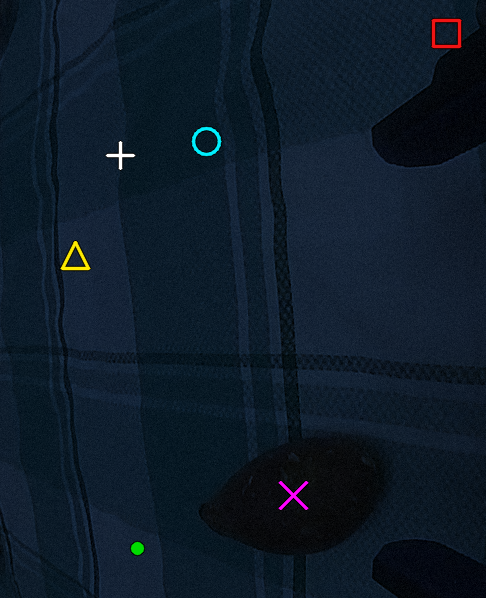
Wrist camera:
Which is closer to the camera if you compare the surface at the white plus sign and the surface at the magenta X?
The surface at the magenta X
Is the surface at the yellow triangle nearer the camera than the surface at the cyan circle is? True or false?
False
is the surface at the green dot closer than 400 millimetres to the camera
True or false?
True
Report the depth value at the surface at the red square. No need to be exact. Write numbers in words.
One hundred fifty-one millimetres
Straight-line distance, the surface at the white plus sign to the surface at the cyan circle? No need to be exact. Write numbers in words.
Sixty-four millimetres
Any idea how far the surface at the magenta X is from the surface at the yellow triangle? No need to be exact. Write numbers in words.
Two hundred three millimetres
